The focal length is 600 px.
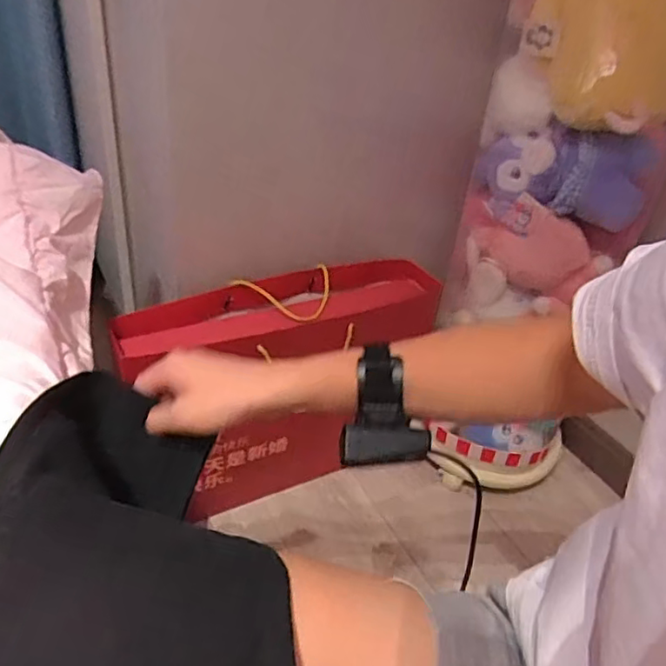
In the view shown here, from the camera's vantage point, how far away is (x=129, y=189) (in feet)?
3.416

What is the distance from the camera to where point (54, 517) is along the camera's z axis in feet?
1.190

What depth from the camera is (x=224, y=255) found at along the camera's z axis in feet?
3.881

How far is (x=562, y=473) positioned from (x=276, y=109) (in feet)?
2.656

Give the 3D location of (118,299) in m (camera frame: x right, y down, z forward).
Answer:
(-0.491, -0.077, 1.385)

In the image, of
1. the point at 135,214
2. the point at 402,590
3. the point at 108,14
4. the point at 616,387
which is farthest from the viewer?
the point at 135,214

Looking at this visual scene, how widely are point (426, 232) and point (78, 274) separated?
0.725 m

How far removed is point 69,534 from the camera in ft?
1.178

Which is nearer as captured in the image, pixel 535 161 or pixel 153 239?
pixel 535 161

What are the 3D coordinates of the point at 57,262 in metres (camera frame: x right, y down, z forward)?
(-0.298, -0.077, 0.654)

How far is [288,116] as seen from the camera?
0.952m

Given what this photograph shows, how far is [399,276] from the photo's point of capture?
0.999m

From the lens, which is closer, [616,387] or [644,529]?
[644,529]

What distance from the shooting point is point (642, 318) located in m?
0.306

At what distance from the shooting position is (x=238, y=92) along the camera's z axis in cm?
91.8

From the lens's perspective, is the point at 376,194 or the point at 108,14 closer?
the point at 108,14

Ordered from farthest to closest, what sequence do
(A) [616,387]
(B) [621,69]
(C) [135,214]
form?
1. (C) [135,214]
2. (B) [621,69]
3. (A) [616,387]

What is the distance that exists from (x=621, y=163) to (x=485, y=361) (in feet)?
1.452

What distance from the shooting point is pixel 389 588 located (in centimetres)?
44.4

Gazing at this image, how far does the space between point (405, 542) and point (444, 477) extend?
15.3cm

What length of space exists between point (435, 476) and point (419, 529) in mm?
112

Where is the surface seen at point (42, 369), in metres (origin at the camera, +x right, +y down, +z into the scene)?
(-0.241, 0.031, 0.501)

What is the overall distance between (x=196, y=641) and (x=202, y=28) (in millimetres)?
751
